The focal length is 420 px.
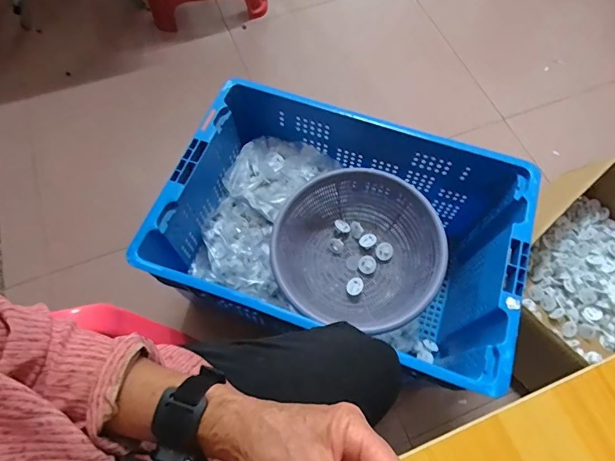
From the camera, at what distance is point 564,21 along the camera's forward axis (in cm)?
127.3

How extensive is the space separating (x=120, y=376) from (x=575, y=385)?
36.4 cm

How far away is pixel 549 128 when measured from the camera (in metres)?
1.117

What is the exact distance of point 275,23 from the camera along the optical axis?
4.281 feet

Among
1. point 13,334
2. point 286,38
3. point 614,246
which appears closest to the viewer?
point 13,334

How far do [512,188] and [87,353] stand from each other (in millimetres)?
674

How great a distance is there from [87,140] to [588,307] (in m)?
1.488

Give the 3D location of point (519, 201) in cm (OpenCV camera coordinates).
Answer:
(35.4, -4.9, 69.6)

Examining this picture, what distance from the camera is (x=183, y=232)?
2.447 feet

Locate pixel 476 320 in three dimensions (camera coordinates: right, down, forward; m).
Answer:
(0.278, 0.148, 0.683)

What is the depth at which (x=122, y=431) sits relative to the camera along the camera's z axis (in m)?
0.322

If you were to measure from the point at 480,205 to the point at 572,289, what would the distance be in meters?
0.296

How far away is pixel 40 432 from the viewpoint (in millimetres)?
284

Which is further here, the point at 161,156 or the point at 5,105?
the point at 161,156

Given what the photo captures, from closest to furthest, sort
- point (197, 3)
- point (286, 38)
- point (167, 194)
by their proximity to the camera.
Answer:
point (167, 194), point (197, 3), point (286, 38)

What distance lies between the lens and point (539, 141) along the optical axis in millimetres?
1098

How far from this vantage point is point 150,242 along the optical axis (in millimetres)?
686

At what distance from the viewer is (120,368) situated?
31.9 centimetres

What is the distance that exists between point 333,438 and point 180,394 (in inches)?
4.58

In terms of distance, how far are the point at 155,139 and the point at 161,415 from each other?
1307mm

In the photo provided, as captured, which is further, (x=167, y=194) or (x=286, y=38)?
(x=286, y=38)

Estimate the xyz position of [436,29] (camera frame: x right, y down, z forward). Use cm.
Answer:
(39.2, -61.2, 126.5)

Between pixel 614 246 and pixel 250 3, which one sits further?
pixel 250 3
